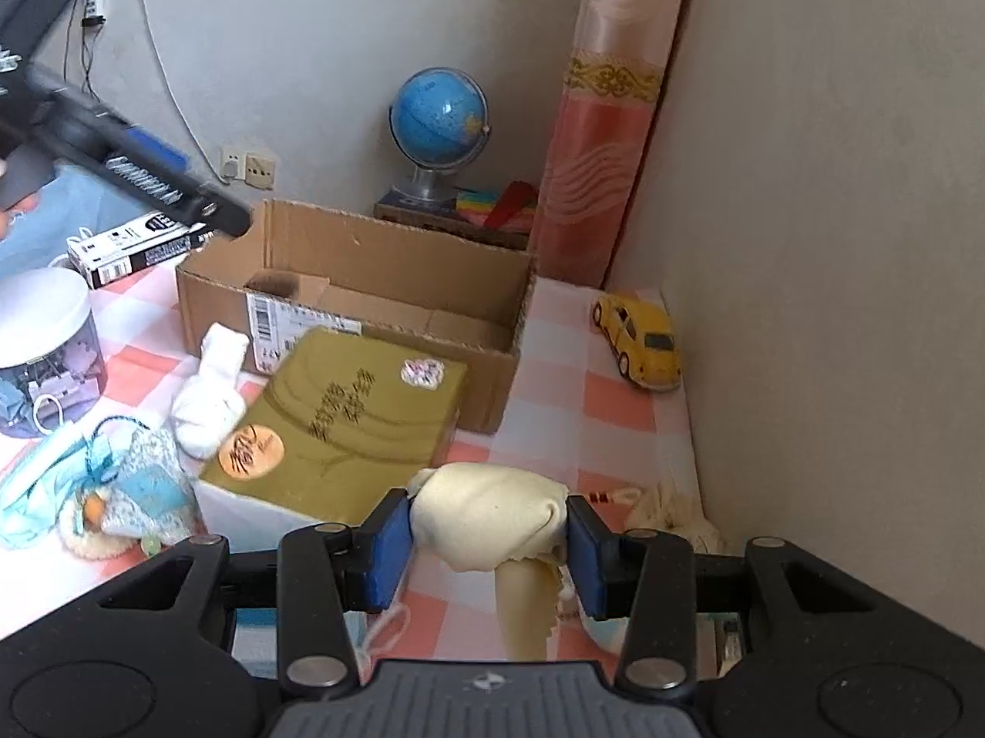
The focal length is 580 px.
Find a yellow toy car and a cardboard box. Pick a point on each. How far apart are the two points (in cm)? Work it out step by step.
Yellow toy car: pixel (638, 333), depth ≈ 43.4 cm
Cardboard box: pixel (308, 266), depth ≈ 45.4 cm
Gap in the image plane ≈ 27.1 cm
Depth gap = 45.4 − 43.4 = 2.0 cm
Total distance = √(gap in the image plane² + depth gap²) = √(27.1² + 2.0²) = 27.2 cm
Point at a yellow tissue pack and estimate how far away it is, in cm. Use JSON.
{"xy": [351, 416], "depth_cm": 26.2}
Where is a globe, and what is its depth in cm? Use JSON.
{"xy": [437, 117], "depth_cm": 104.1}
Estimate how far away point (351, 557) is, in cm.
9.6
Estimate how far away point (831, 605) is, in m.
0.071
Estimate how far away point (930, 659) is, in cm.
4.7
